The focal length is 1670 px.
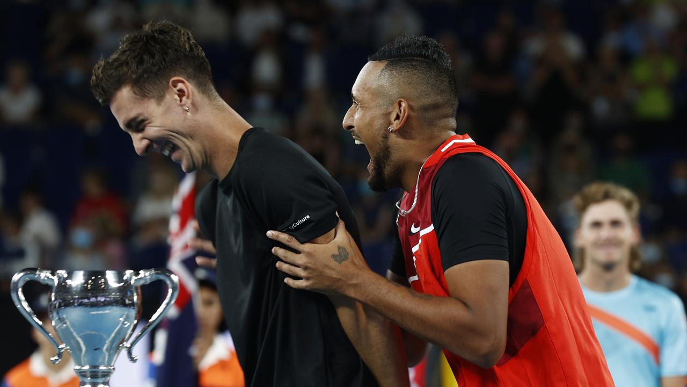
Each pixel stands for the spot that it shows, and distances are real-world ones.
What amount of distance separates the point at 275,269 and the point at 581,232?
4.16m

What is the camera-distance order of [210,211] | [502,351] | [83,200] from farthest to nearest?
[83,200] → [210,211] → [502,351]

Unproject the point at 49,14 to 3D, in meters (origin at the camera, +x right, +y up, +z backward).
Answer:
(-3.75, 2.27, -21.22)

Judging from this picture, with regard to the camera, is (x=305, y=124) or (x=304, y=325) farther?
(x=305, y=124)

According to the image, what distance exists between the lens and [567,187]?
18.1 meters

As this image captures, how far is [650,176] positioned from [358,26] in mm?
5376

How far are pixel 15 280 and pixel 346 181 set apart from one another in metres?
13.0

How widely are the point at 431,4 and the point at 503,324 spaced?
18950 mm

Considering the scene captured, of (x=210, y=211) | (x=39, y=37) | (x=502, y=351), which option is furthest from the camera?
(x=39, y=37)

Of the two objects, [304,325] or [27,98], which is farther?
[27,98]

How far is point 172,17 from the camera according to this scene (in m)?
21.4

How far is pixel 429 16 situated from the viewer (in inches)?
909

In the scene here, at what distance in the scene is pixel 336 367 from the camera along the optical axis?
200 inches

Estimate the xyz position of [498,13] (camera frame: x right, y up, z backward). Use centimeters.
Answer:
(216, 250, -2320)

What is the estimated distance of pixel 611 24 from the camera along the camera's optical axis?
2212 centimetres

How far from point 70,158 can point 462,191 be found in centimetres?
1393

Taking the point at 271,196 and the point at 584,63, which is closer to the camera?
the point at 271,196

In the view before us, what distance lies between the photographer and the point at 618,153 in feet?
61.9

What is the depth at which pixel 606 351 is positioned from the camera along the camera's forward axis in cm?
829

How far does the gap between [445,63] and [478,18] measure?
59.4ft

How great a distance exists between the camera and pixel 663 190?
1864cm

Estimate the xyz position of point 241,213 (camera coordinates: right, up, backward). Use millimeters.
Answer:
(-320, -63, -5246)

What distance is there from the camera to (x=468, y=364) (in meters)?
5.05
